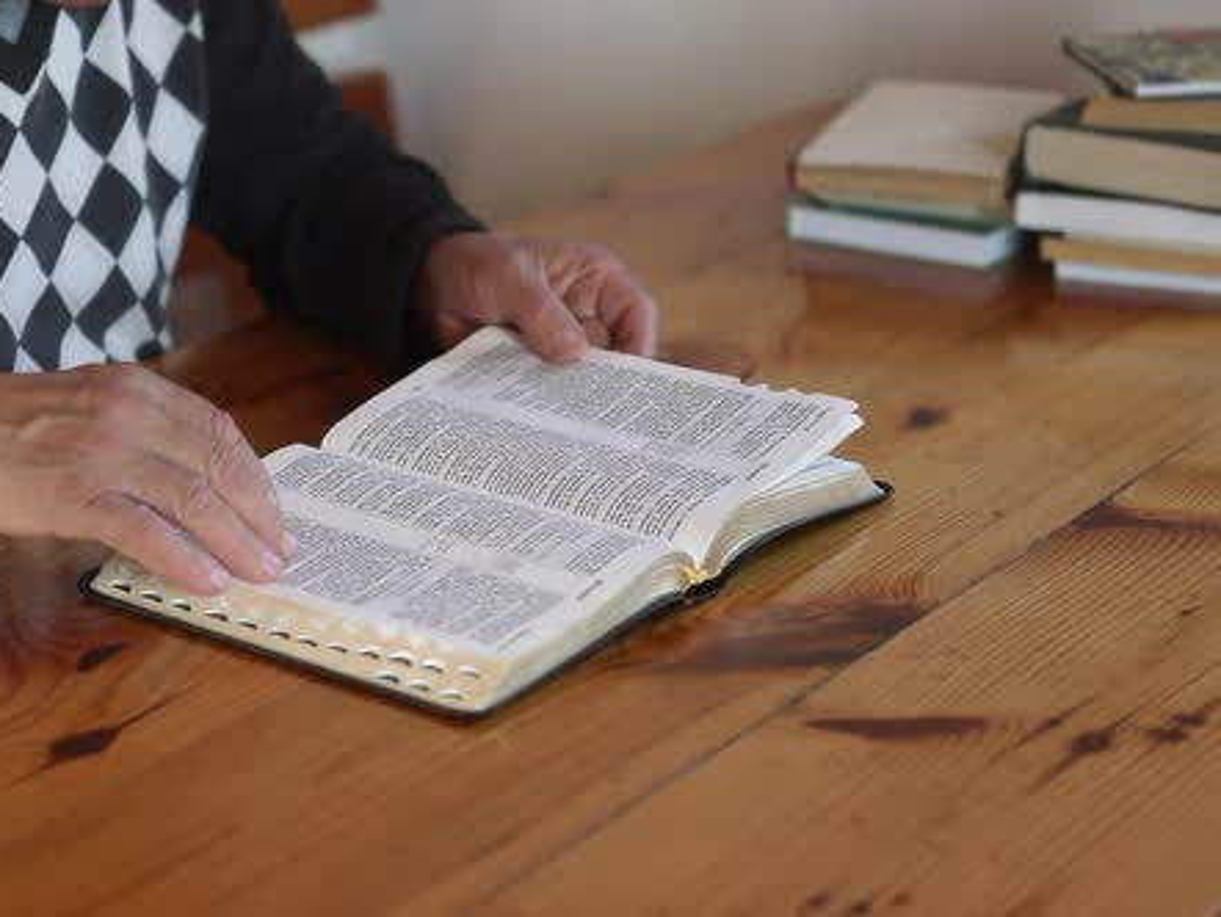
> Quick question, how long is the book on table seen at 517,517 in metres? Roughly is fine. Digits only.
0.3
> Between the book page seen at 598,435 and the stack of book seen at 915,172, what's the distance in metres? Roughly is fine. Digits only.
0.3
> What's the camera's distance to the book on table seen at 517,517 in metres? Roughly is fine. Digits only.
1.4
